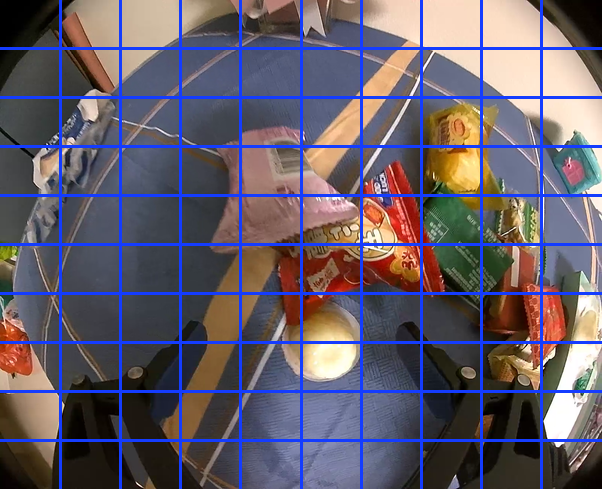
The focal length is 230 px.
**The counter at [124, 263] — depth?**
About 0.142 meters from the camera.

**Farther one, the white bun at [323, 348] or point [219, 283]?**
Point [219, 283] is deeper.

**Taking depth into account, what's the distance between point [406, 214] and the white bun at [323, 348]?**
Somewhere around 0.078 meters.

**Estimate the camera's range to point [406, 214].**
Around 0.109 meters.

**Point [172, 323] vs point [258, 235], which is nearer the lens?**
Point [258, 235] is nearer the lens.

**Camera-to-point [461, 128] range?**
It's 0.112 meters away.

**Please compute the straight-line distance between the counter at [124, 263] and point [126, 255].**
approx 0.006 meters

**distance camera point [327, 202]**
About 0.093 meters.

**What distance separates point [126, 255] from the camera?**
Its depth is about 0.143 meters.

